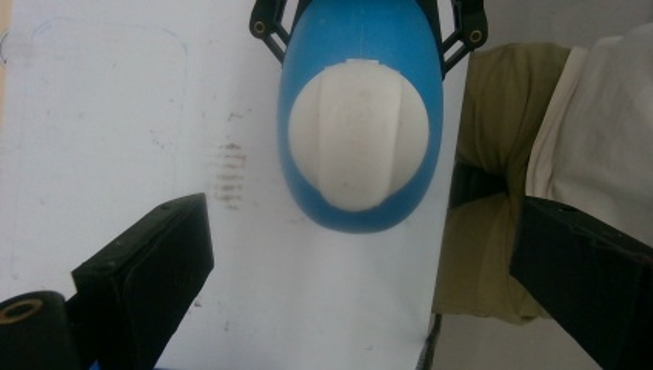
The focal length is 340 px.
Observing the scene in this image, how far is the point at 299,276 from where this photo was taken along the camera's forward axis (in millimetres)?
370

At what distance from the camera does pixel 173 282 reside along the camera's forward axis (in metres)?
0.077

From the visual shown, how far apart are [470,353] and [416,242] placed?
90.4 cm

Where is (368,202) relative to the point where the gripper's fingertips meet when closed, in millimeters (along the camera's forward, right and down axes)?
(-37, 0, -4)

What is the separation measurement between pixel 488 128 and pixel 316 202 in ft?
1.504

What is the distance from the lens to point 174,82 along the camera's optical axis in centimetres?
36.4

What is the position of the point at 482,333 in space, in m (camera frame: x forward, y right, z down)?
(1.045, 0.490, 0.466)

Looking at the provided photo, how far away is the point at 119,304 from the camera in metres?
0.059

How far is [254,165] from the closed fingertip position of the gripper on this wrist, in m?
0.270

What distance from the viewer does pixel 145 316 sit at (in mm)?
66

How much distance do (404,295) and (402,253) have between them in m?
0.047

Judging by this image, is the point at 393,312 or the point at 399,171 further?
the point at 393,312

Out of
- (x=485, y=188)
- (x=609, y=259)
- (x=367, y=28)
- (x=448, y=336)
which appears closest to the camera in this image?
(x=609, y=259)

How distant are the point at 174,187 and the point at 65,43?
196 millimetres

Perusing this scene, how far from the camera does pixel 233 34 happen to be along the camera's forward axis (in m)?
0.360

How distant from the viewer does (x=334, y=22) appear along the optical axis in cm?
9.9

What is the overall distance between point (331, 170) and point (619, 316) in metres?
0.062

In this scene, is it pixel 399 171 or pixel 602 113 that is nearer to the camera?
pixel 399 171

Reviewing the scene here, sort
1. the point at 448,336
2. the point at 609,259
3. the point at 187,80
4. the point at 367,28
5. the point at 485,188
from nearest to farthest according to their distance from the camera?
the point at 609,259, the point at 367,28, the point at 187,80, the point at 485,188, the point at 448,336

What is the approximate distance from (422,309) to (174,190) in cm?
30.5

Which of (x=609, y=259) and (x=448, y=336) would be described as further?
(x=448, y=336)

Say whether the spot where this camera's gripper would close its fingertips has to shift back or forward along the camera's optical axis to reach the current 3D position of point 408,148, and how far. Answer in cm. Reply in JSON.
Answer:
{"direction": "back", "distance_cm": 3.7}

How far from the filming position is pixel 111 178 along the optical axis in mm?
372

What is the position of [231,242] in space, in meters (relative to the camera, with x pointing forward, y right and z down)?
(0.371, -0.106, 0.064)

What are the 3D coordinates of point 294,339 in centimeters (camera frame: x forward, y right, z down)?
(37.3, -3.6, 17.3)

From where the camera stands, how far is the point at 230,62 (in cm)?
36.2

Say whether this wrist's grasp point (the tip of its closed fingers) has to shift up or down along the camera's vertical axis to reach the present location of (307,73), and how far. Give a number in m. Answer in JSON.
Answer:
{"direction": "up", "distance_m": 0.040}
